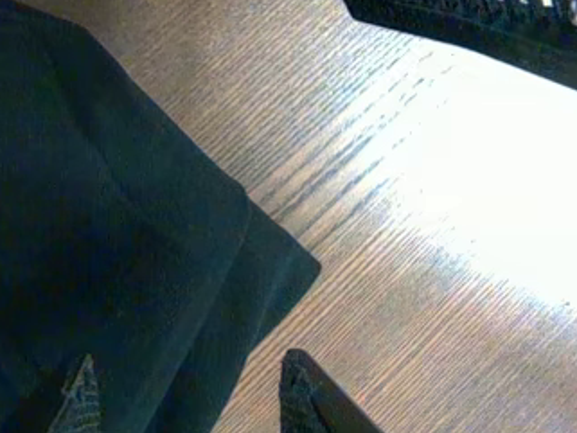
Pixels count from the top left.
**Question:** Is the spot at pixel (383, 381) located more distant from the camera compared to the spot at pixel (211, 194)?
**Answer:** Yes

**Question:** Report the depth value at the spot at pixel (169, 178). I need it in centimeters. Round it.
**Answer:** Depth: 20 centimeters.

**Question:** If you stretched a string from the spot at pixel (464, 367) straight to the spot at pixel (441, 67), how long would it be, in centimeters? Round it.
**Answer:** Close to 13 centimeters.

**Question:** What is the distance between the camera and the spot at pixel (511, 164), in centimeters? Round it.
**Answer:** 27 centimeters or so.

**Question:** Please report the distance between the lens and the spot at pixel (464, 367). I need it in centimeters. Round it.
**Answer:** I'd say 28 centimeters.

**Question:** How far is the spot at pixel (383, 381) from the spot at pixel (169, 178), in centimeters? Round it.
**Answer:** The distance is about 14 centimeters.

